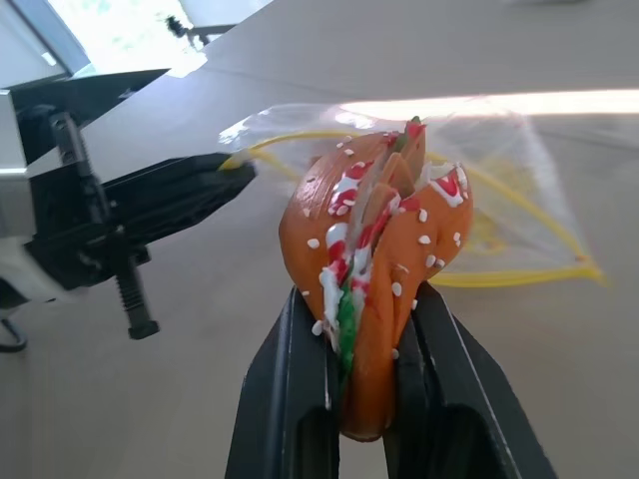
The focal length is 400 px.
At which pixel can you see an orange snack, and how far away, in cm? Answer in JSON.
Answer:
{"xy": [369, 230], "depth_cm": 7.1}

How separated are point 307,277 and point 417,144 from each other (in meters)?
0.04

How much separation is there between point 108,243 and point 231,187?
0.217ft

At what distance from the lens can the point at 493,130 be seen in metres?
0.27

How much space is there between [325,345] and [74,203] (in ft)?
0.52

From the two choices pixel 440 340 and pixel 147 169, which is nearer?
pixel 440 340

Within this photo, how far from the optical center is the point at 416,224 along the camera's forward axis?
0.07 metres

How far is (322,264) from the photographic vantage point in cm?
7.0

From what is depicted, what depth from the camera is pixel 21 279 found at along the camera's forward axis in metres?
0.18

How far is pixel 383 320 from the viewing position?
0.06 metres

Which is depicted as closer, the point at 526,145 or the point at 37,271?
the point at 37,271

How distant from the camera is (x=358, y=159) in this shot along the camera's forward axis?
0.292ft

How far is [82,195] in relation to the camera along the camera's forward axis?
6.87 inches

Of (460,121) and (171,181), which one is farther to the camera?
(460,121)

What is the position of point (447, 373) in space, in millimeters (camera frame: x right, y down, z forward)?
(20, 20, 59)

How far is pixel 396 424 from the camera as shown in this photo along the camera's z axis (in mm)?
61

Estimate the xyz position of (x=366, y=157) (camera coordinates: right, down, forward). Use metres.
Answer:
(0.012, -0.019, 0.088)

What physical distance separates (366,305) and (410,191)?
3.2cm
